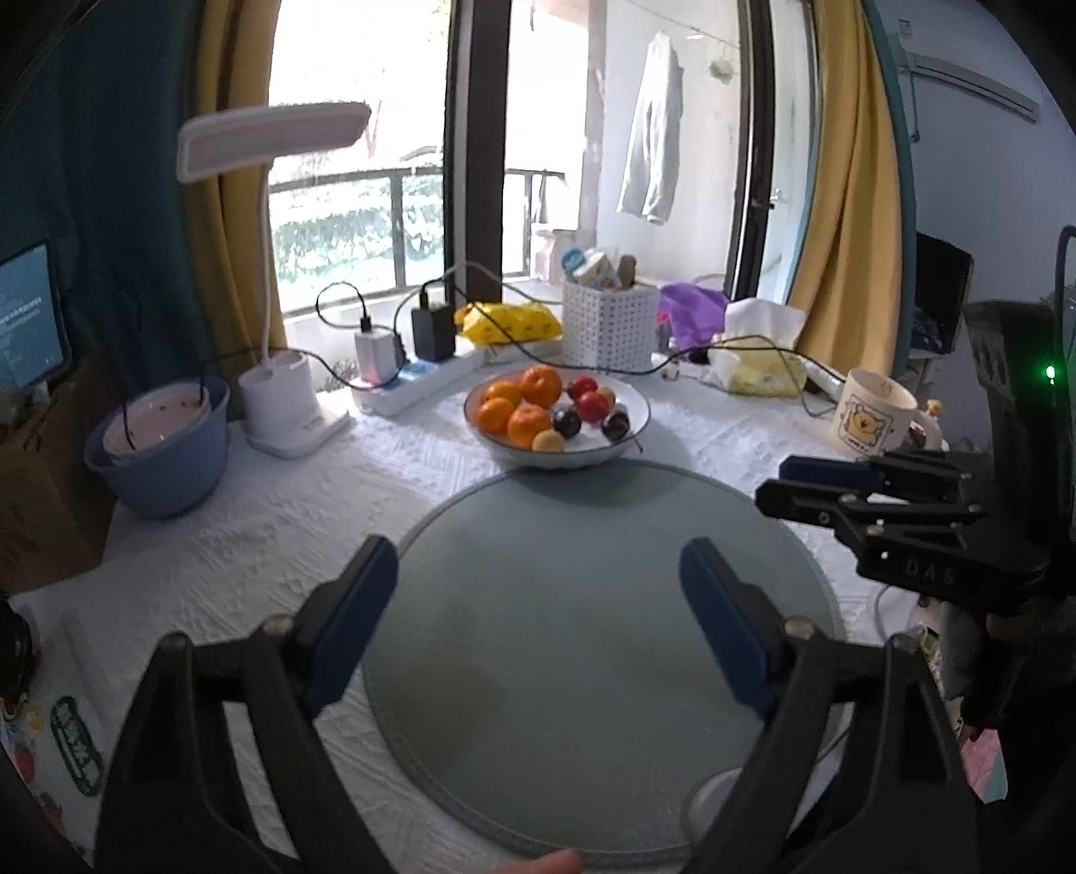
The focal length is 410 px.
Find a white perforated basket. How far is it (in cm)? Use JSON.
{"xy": [610, 332], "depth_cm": 46.6}
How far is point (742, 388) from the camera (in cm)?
47.1
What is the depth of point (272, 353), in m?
0.382
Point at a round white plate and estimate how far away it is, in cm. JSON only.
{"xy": [588, 456], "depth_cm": 32.2}
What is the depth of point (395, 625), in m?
0.214
